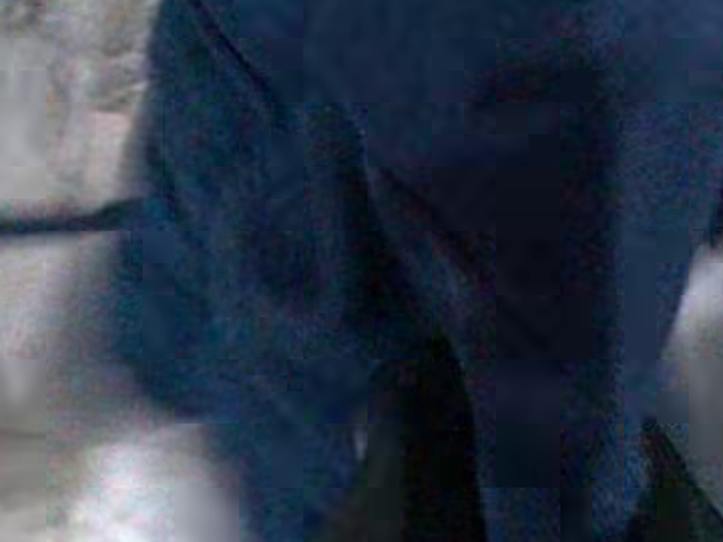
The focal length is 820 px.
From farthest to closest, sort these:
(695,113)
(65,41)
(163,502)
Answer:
(65,41)
(163,502)
(695,113)

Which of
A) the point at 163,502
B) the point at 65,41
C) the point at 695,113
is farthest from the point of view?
the point at 65,41

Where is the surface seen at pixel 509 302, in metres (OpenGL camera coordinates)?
(0.011, -0.002, -0.060)

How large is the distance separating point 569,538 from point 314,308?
0.156 feet

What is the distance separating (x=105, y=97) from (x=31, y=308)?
332mm

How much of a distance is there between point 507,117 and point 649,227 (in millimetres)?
13

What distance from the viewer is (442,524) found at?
0.190 feet

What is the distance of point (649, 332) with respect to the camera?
5.9 cm

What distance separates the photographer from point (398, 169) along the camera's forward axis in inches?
2.47

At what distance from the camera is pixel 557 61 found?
58 millimetres

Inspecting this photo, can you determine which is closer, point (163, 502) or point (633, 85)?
point (633, 85)

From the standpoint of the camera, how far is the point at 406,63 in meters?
0.061

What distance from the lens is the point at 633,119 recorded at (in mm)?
57

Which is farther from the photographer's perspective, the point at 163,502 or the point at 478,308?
the point at 163,502

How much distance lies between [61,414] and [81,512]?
4.48 inches

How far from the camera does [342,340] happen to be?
0.316ft

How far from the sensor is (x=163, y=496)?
805 mm

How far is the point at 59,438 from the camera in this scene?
2.798ft

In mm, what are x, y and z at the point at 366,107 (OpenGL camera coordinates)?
(0, 12, -63)

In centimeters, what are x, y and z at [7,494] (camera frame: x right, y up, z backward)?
(-34.8, -22.2, -82.3)
